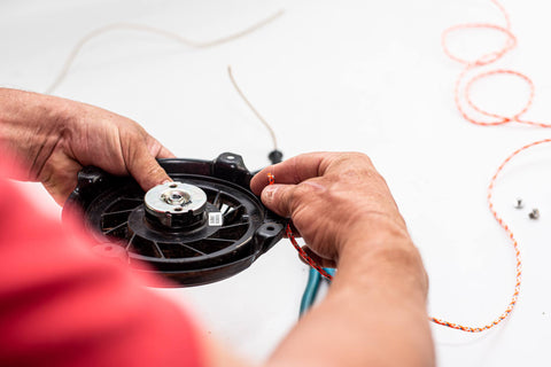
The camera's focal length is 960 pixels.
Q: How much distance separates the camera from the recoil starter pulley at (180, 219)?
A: roughly 78.5 cm
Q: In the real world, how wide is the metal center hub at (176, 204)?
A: roughly 5.0 cm
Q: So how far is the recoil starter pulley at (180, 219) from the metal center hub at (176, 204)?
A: roughly 1.3 cm
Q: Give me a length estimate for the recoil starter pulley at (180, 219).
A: roughly 18.3 cm
